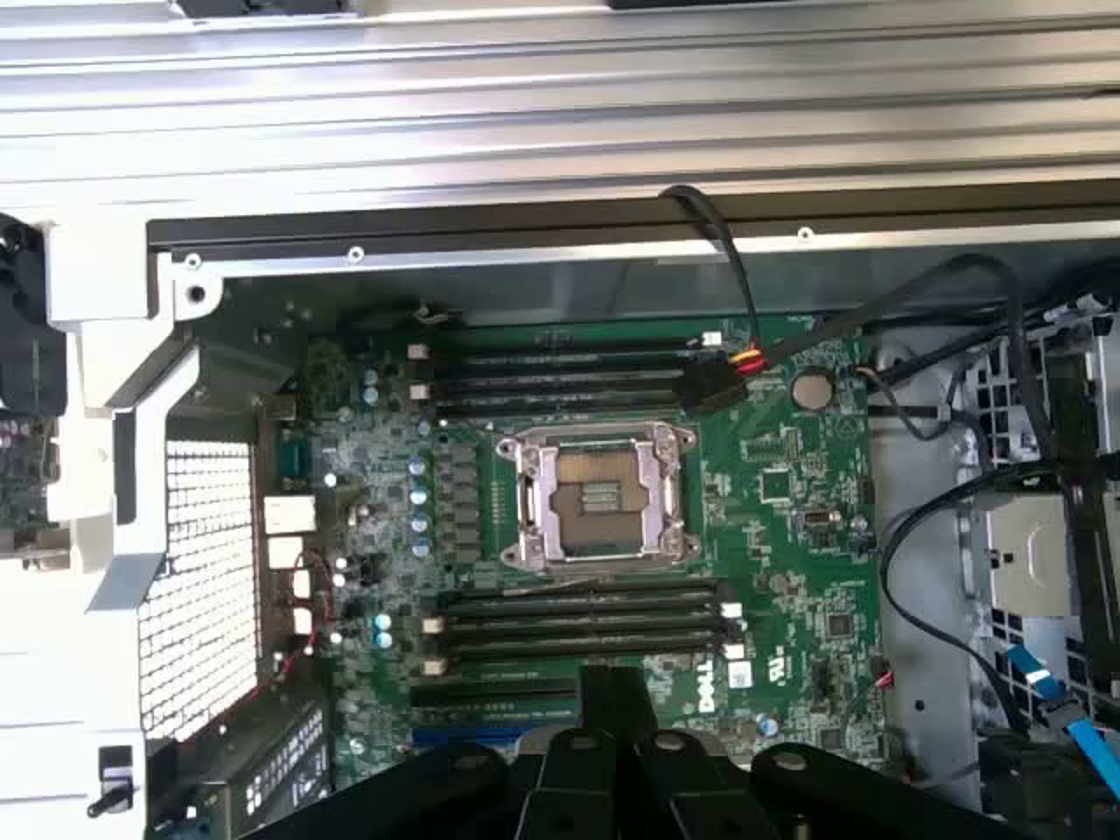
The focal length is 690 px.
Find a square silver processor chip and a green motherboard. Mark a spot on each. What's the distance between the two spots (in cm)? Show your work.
Square silver processor chip: at (597, 482), depth ≈ 35.8 cm
Green motherboard: at (487, 585), depth ≈ 35.8 cm
Offset across the image ≈ 7.8 cm
Depth offset = 35.8 - 35.8 = 0.0 cm
Total distance = √(offset across the image² + depth offset²) = √(7.8² + 0.0²) = 7.8 cm
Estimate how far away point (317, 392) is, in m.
0.361
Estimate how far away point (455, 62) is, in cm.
38.5
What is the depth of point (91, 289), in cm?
20.9
